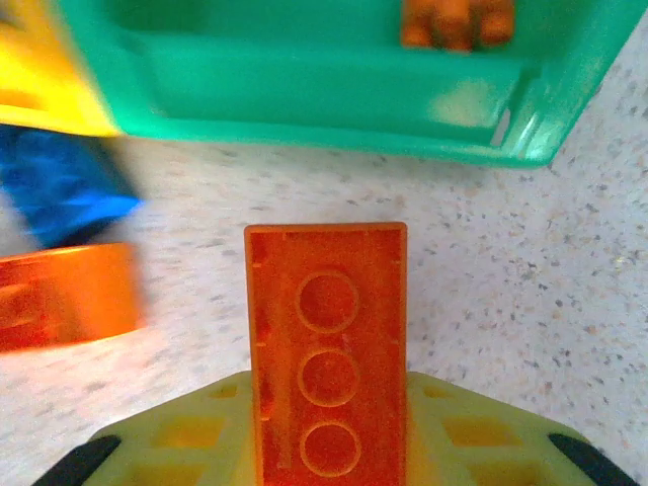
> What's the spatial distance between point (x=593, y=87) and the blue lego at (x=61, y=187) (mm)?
It's about 148 millimetres.
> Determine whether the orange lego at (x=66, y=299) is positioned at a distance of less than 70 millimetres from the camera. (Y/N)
N
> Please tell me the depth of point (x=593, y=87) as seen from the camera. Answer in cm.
The depth is 8.5 centimetres.
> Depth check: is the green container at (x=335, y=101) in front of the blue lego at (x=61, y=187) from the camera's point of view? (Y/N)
Y
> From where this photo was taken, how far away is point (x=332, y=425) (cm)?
Roughly 8.1 centimetres.
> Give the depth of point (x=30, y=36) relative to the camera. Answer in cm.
Maybe 9.1 centimetres.
